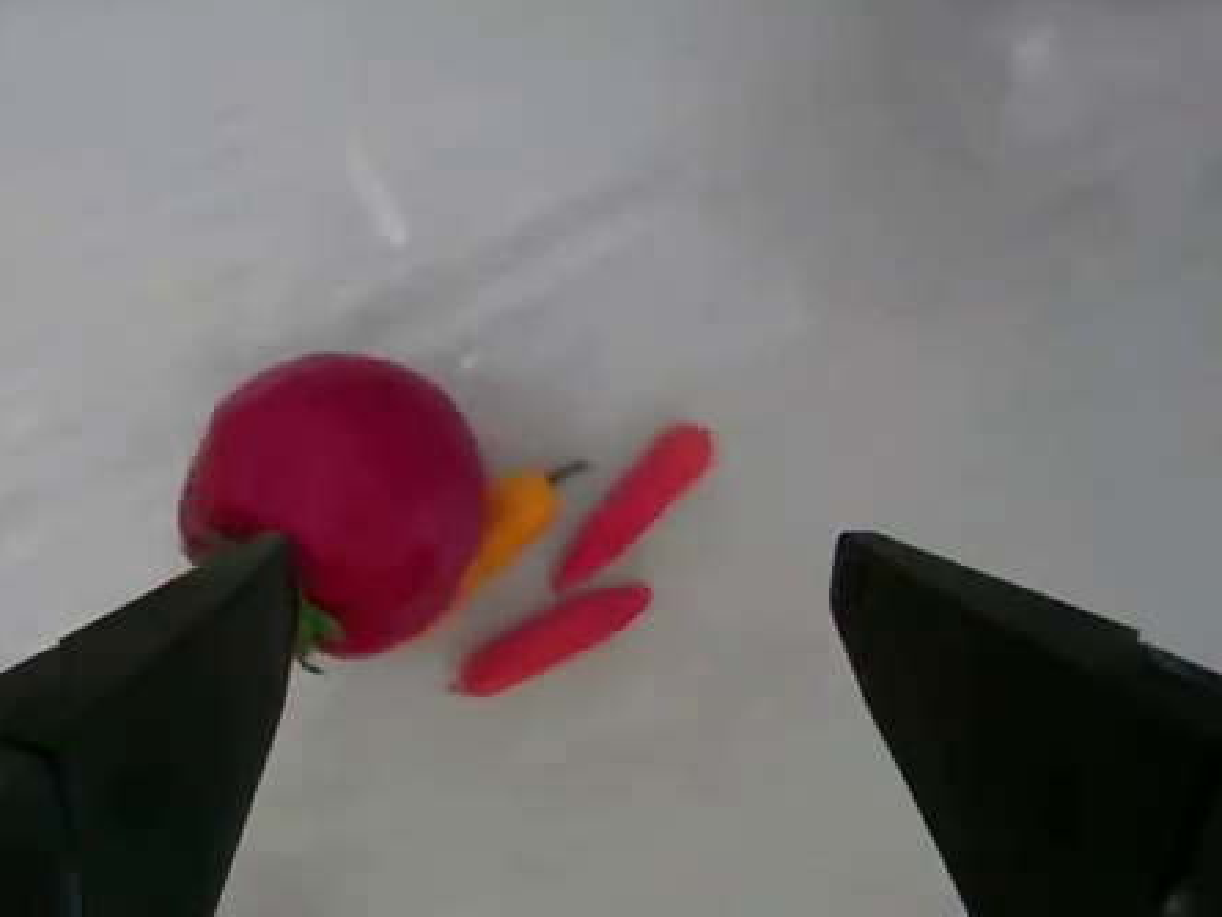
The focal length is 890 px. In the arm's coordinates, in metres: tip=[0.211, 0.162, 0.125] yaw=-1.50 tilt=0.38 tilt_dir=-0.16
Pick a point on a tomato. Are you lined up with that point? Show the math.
Tomato: pixel (341, 501)
Spot straight below the gripper: (484, 519)
Gap right in the image ≈ -0.032 m
Gap up in the image ≈ 0.008 m
Image right, in the arm's axes = (cos(yaw), sin(yaw)) = (cos(-1.50), sin(-1.50)) = (0.071, -0.997)
Image up, in the arm's axes = (-sin(yaw), cos(yaw)) = (0.997, 0.071)
Move = gap right × image right + gap up × image up = -0.032 × (0.071, -0.997) + 0.008 × (0.997, 0.071) = (0.006, 0.032) m
New position = tip + move = (0.211, 0.162) + (0.006, 0.032) = (0.217, 0.194) m
Distance to move = √(0.006² + 0.032²) = 0.033 m
Lined up (within 0.02 m)? 0.033 ≥ 0.02, so no
